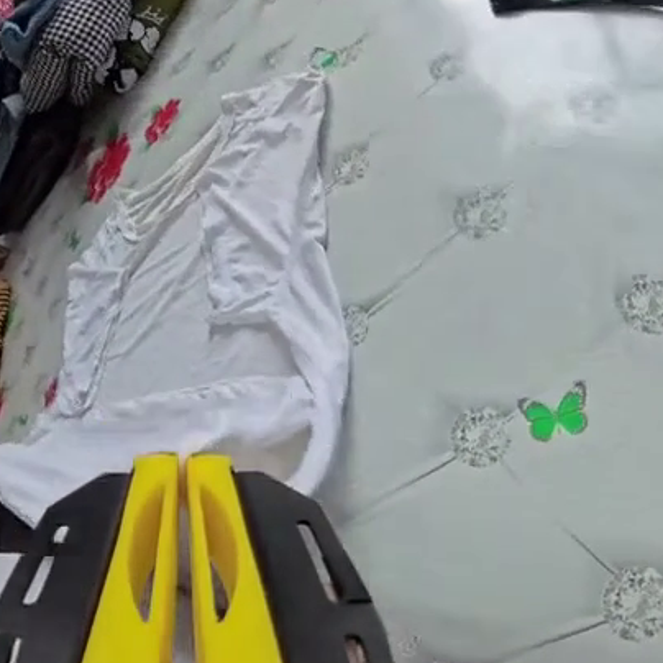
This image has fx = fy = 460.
point [435, 332]/point [276, 358] farther from lens = point [276, 358]
depth at point [516, 228] (mm) = 283
depth of point [146, 368] (mm) = 450
point [422, 289] depth estimate (mm) = 305
Euclidean distance point [516, 228] to point [146, 368] (mm) = 358
point [389, 550] z-depth (mm) = 253
